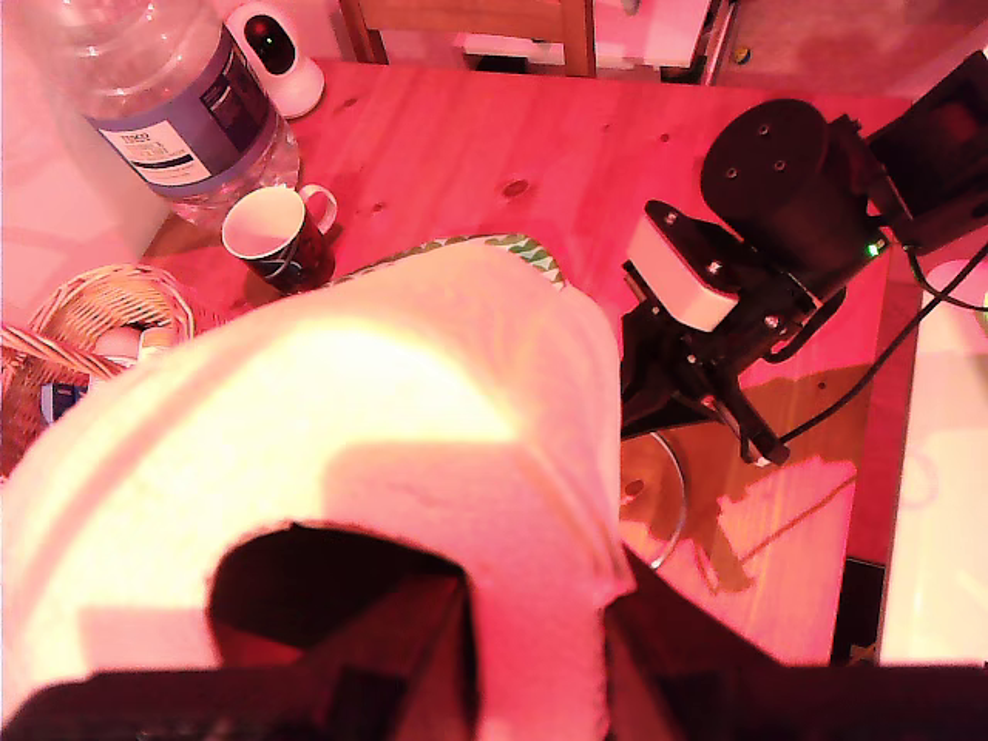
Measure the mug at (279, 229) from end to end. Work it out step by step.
Real span: about 9.7 cm
Edge pixels: (279, 186), (279, 289)
Span in pixels = 289 - 186 = 103 px
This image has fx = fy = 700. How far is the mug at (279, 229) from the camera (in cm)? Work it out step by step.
Distance = focal length * real span / span in pixels = 700 * 9.7 / 103 = 65.9 cm
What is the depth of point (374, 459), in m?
0.104
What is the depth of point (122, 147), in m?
0.643
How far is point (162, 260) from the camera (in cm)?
76.4
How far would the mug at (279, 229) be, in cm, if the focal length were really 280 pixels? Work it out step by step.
Distance = focal length * real span / span in pixels = 280 * 9.7 / 103 = 26.4 cm
